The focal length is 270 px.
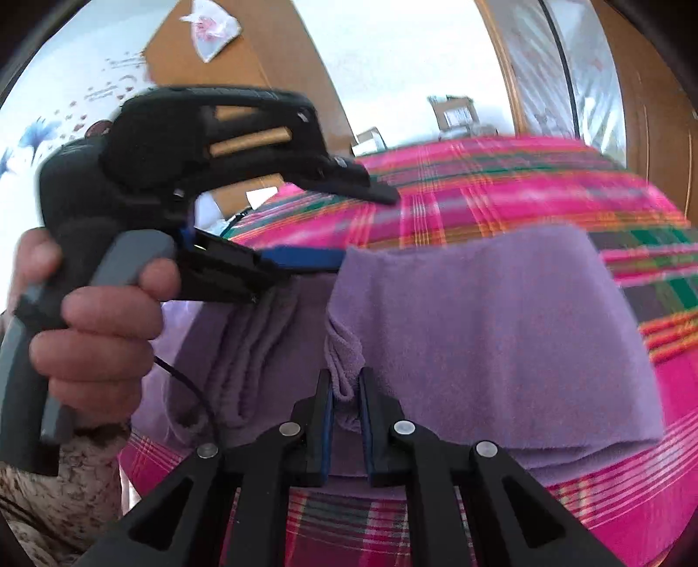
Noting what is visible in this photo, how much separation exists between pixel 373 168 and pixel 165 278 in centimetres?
47.1

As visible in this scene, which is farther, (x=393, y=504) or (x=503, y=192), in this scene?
(x=503, y=192)

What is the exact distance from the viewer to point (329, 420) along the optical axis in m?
0.086

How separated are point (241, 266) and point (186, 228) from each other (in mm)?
46

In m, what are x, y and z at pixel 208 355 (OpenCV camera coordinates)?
(-0.093, 0.033, 0.163)

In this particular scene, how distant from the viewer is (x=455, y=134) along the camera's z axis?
1.004 m

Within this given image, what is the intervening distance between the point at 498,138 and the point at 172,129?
612 mm

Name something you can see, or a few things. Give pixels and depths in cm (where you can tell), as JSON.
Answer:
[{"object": "patterned sleeve", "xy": [66, 493]}, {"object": "bedspread", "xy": [480, 188], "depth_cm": 27.1}, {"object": "purple garment", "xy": [502, 327], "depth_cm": 10.9}]

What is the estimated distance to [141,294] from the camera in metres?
0.078

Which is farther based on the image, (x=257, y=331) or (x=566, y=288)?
(x=257, y=331)

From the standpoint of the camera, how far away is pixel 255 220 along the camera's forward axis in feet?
1.544

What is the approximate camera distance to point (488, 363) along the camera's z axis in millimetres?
102

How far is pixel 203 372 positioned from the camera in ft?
0.512

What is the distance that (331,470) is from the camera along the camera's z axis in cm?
10.7

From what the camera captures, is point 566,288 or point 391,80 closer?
point 566,288

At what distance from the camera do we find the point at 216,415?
13.9 cm

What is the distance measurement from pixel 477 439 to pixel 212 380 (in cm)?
15.4

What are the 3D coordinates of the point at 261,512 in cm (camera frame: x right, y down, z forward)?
(-1.9, 4.6, 4.5)
